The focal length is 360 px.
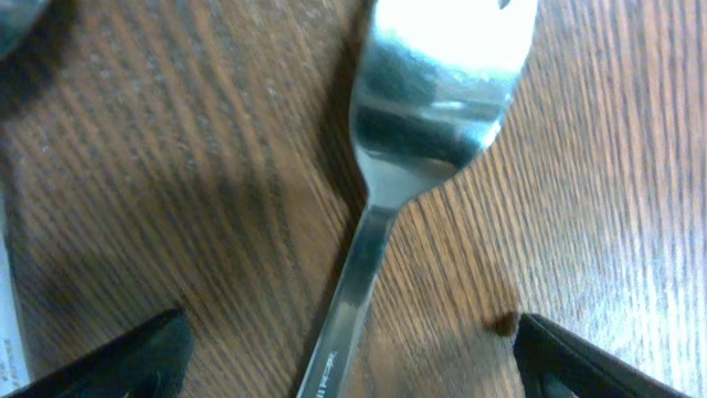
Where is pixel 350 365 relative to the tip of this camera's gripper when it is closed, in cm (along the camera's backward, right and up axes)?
(-0.5, 0.0, -1.2)

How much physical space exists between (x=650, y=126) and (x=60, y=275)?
0.14m

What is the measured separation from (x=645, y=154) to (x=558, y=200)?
0.02 meters

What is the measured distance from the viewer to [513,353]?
10.2 cm

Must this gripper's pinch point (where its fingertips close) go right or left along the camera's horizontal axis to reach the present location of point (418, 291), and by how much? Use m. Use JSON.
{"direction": "right", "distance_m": 0.018}

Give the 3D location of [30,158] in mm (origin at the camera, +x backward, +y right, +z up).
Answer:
(-79, -72, 9)

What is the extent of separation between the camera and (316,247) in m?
0.09

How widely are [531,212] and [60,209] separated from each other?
11.2 centimetres

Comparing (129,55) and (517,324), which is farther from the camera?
(517,324)

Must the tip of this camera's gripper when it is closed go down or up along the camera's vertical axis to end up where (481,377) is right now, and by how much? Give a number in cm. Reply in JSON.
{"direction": "down", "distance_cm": 1.8}

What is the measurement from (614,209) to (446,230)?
1.62 inches

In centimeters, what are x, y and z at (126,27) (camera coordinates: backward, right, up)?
(-7.0, -4.4, 3.4)

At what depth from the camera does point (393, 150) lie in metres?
0.07

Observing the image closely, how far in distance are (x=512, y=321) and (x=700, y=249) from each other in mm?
50

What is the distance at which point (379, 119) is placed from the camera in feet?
0.21

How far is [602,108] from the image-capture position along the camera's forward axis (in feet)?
0.26

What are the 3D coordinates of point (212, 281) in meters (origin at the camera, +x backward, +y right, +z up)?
(-0.091, -0.035, -0.021)

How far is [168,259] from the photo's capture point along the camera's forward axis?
0.292 ft

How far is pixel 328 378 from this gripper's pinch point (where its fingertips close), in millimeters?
16

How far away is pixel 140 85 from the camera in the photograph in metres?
0.07

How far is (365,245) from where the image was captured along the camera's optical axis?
8.3 cm

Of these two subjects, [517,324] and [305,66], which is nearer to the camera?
[305,66]

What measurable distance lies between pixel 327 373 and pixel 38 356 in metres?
0.08

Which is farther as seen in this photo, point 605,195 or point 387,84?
point 605,195

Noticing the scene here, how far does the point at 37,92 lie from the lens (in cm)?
7.4
